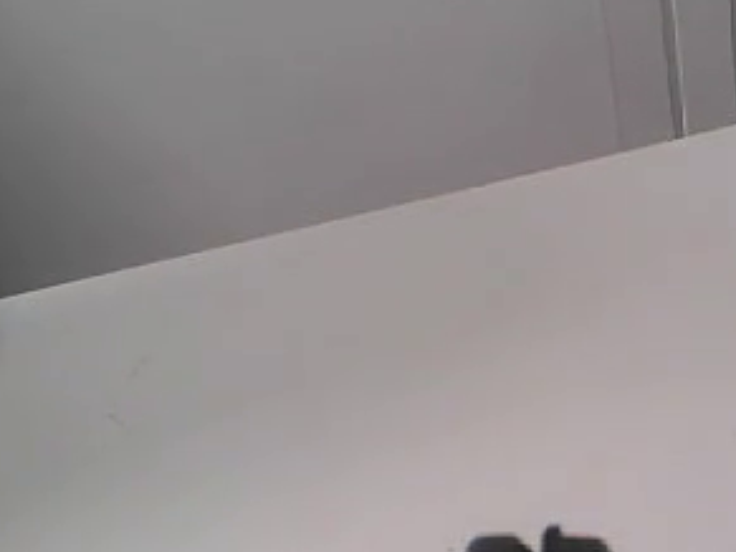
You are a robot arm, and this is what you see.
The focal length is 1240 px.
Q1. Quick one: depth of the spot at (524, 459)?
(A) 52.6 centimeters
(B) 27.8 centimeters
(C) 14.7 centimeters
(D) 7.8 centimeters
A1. A

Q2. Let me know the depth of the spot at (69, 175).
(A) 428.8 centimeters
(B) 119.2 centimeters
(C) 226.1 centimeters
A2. B

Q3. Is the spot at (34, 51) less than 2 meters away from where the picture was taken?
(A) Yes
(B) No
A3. A

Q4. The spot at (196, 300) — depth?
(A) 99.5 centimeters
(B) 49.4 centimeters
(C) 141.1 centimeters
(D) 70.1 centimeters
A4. D

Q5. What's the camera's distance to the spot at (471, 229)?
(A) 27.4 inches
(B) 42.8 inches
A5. A

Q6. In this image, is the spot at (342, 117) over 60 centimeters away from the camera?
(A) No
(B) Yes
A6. B

